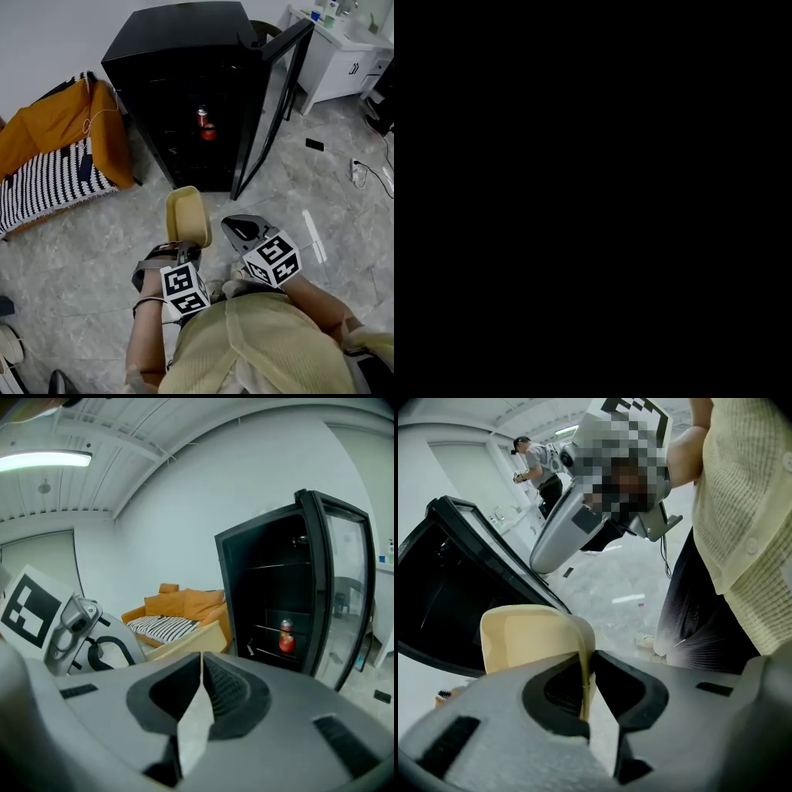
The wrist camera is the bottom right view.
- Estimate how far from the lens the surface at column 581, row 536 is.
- 8.5 cm or so.
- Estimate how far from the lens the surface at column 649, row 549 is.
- 124.1 cm or so.
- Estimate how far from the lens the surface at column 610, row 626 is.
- 89.4 cm or so.
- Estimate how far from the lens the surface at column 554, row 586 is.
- 132.5 cm or so.
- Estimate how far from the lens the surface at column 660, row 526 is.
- 12.0 cm or so.
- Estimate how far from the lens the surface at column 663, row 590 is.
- 93.1 cm or so.
